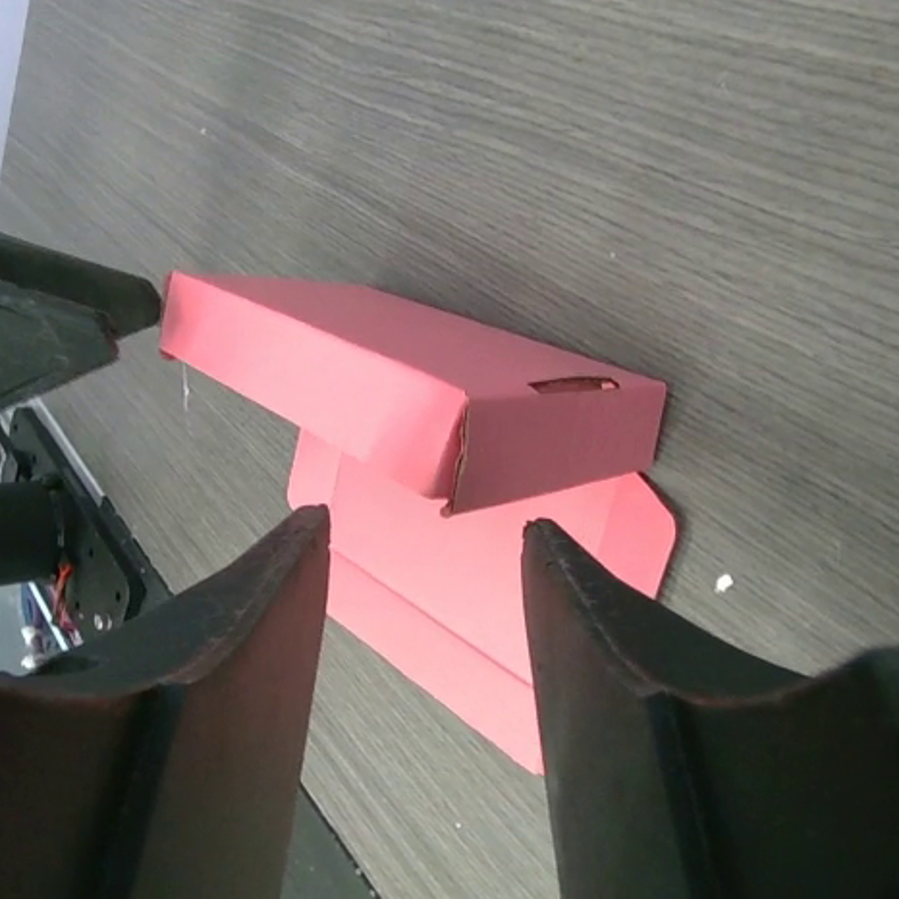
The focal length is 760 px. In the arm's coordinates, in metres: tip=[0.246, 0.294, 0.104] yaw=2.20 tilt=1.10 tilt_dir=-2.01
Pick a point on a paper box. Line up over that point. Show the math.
Paper box: at (431, 415)
Where the gripper would land: (478, 521)
Error right in the image: about -0.001 m
Error up in the image: about 0.022 m
Image right, in the arm's axes = (cos(yaw), sin(yaw)) = (cos(2.20), sin(2.20)) = (-0.589, 0.808)
Image up, in the arm's axes = (-sin(yaw), cos(yaw)) = (-0.808, -0.589)
Move = error right * image right + error up * image up = -0.001 * (-0.589, 0.808) + 0.022 * (-0.808, -0.589) = (-0.017, -0.014) m
Goal = tip + move = (0.246, 0.294) + (-0.017, -0.014) = (0.229, 0.280) m
Length of the move = sqrt((-0.017)^2 + (-0.014)^2) = 0.022 m
Lined up before the move (within 0.02 m)? 0.022 >= 0.02, so no
